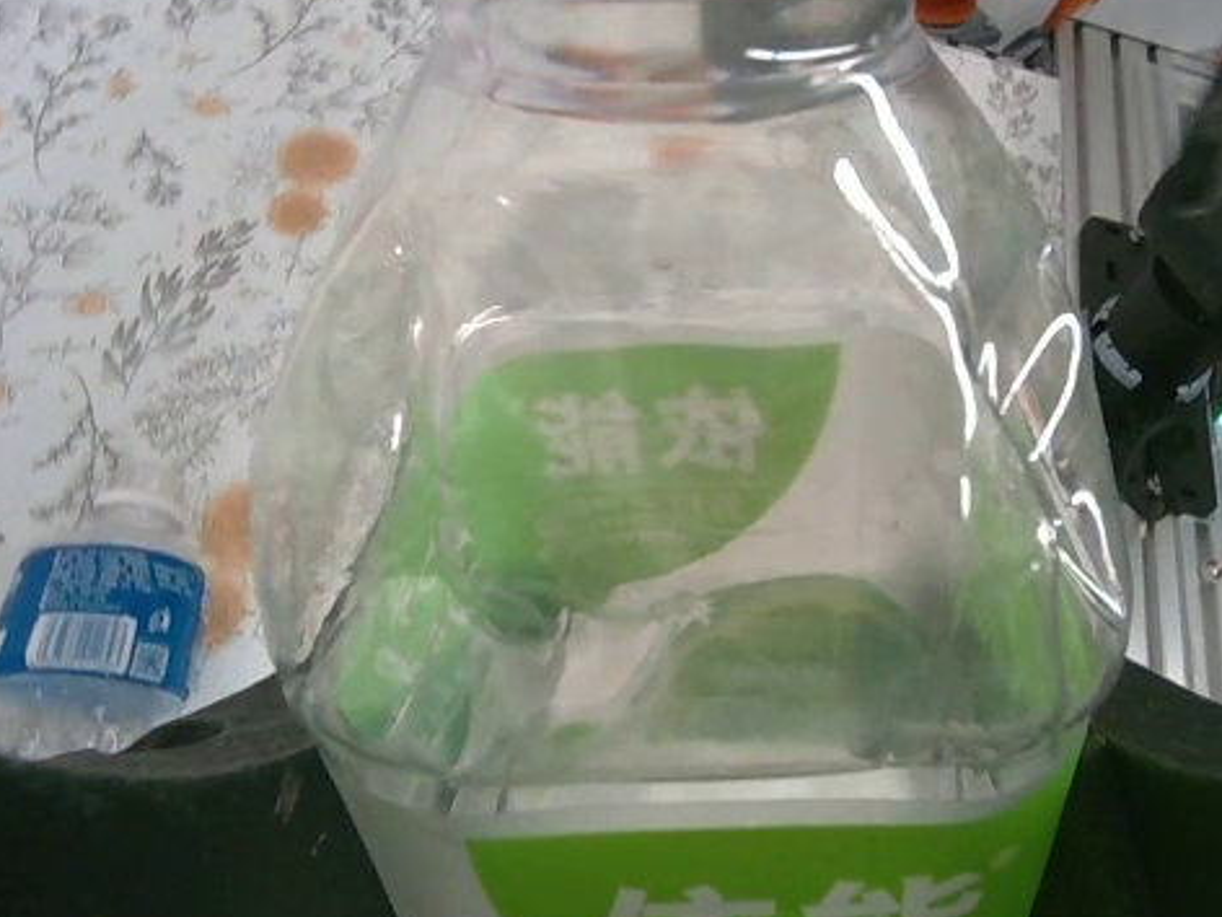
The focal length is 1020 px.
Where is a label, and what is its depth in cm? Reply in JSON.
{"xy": [94, 610], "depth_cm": 33.9}
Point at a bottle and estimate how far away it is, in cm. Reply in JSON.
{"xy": [94, 664], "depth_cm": 33.2}
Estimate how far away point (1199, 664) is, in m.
0.49
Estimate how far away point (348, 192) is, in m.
0.53
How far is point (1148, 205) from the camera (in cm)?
50.8
